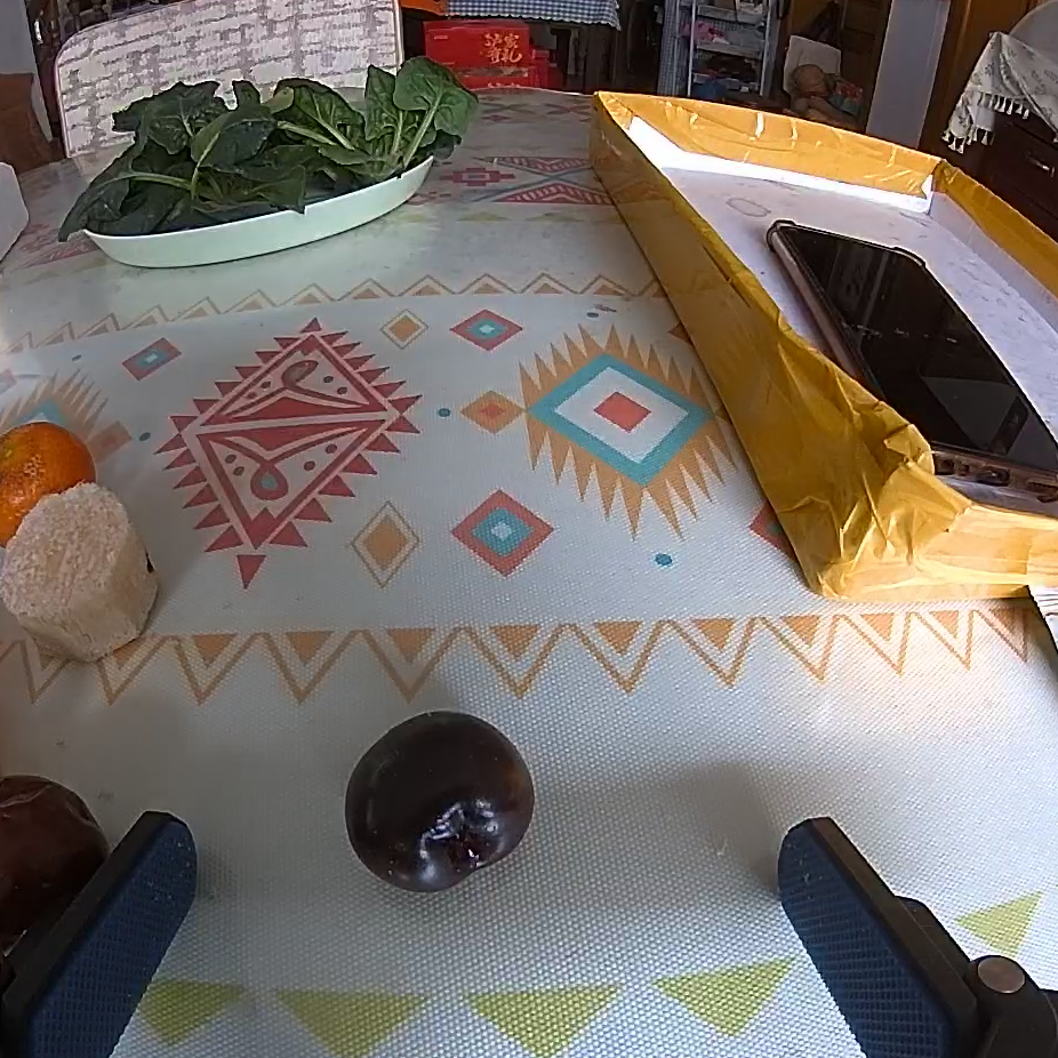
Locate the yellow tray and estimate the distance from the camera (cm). (818, 448), 13 cm
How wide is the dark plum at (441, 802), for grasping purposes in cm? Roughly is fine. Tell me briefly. About 3 cm.
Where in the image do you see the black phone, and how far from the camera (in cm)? (921, 357), 19 cm
